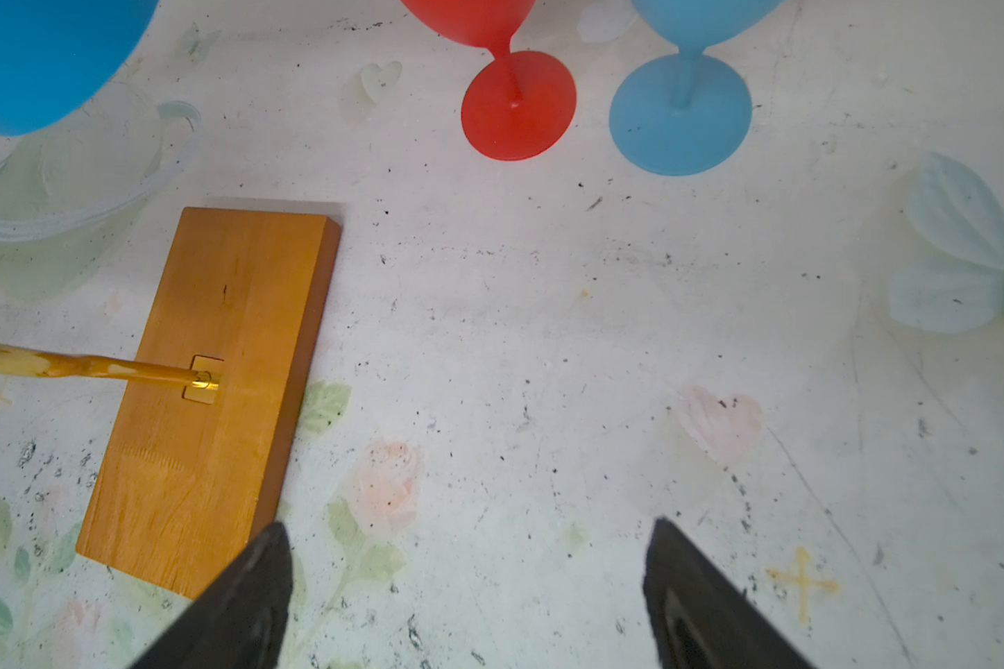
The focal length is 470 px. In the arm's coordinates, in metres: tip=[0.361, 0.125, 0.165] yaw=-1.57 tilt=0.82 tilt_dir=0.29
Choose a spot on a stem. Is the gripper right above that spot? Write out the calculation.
Stem: pixel (686, 85)
Going straight down, the gripper lands at: (554, 482)
Error right in the picture ≈ 0.085 m
Error up in the picture ≈ 0.187 m
Picture right, in the arm's axes = (cos(yaw), sin(yaw)) = (cos(-1.57), sin(-1.57)) = (0.001, -1.000)
Picture up, in the arm's axes = (-sin(yaw), cos(yaw)) = (1.000, 0.001)
Move = error right * picture right + error up * picture up = 0.085 * (0.001, -1.000) + 0.187 * (1.000, 0.001) = (0.187, -0.085) m
New position = tip + move = (0.361, 0.125) + (0.187, -0.085) = (0.548, 0.040) m
Distance to move = sqrt(0.187^2 + (-0.085)^2) = 0.205 m
Lined up (within 0.02 m)? 0.205 >= 0.02, so no
